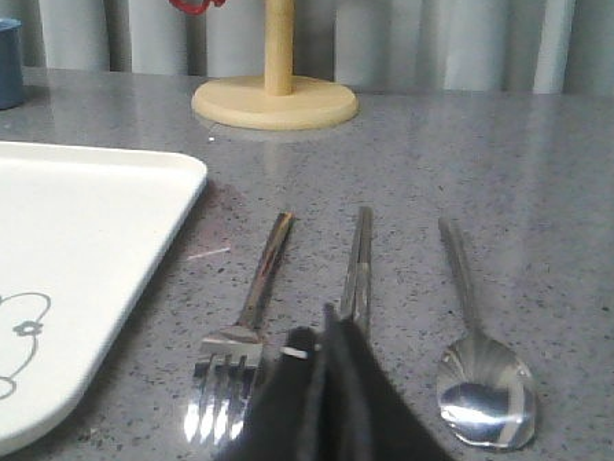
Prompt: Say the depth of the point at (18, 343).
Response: The depth is 276 mm.

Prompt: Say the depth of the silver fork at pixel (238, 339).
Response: The depth is 270 mm.

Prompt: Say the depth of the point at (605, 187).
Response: The depth is 455 mm.

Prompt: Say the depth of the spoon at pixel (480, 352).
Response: The depth is 278 mm.

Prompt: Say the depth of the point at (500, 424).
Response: The depth is 242 mm.

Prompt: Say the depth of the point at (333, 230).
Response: The depth is 382 mm.

